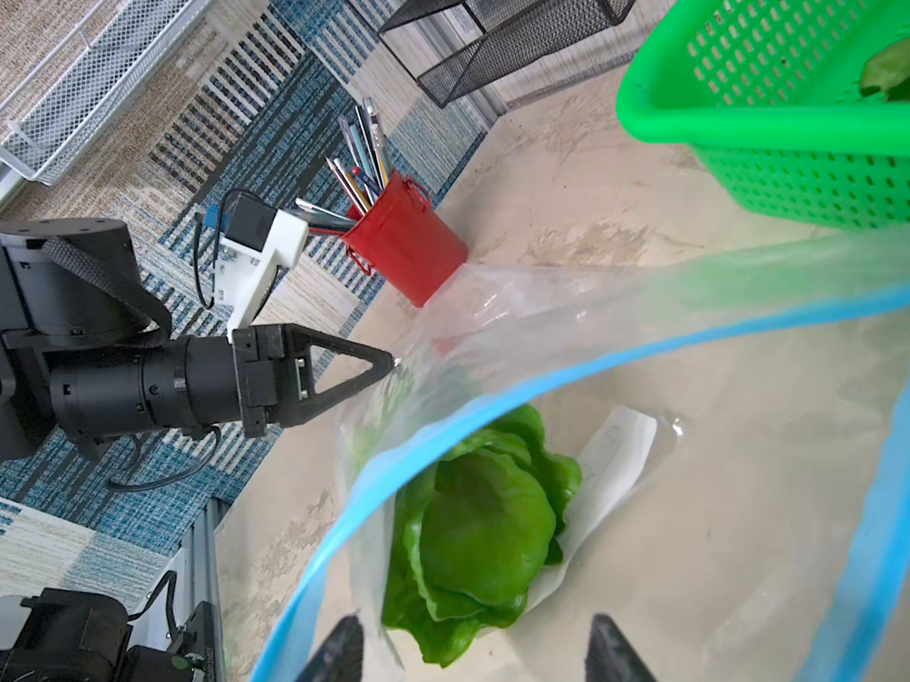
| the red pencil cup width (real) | 105mm |
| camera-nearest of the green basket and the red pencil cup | The green basket |
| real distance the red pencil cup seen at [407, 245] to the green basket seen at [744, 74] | 317mm |
